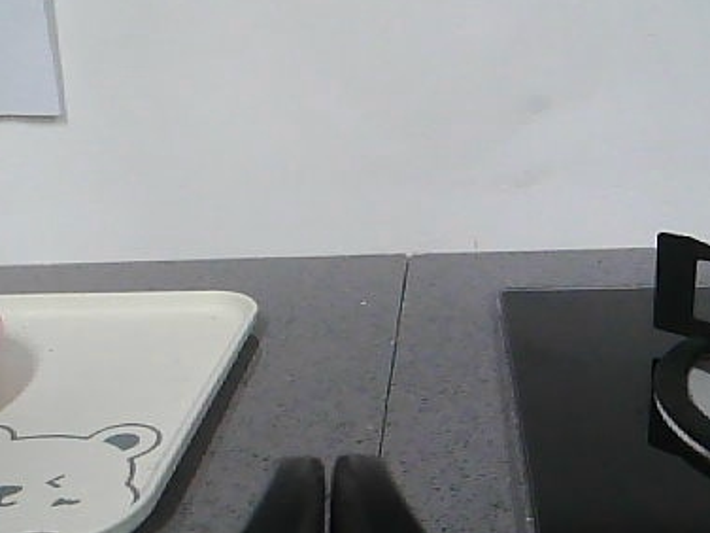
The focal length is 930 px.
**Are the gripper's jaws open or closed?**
The jaws look nearly closed, with only a thin gap between them.

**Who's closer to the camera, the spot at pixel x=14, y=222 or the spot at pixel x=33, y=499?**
the spot at pixel x=33, y=499

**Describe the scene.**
A speckled grey countertop with a dark seam runs along a plain white wall, with part of a pale sheet at the upper left. On the left is a cream tray with a winking bear drawn on it, and something pinkish is partly in view at its edge. On the right is a flat black surface with a black object on it, partly cut off, and dark gripper tips show at the bottom.

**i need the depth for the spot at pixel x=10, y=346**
554 millimetres

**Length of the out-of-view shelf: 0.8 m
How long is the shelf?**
The shelf is 0.8 m long.

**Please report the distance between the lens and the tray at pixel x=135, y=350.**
538 millimetres

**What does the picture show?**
A gripper's view of a speckled grey counter with a cream tray on the left and a flat black surface on the right, against a white wall.

